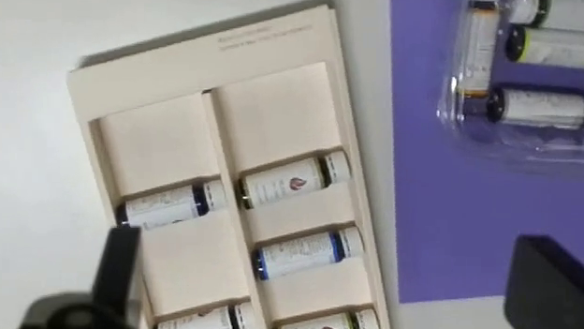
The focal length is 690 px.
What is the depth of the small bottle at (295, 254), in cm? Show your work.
Real span ≈ 8.0 cm
Opposite edges: (254, 265), (361, 239)
Apparent span = √((361 − 254)² + (265 − 239)²) = 110 px
Distance from the camera = focal length × real span / apparent span = 690 × 8.0 / 110 = 50.2 cm
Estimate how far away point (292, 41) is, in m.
0.458
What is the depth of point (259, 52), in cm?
46.1
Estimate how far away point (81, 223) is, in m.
0.525
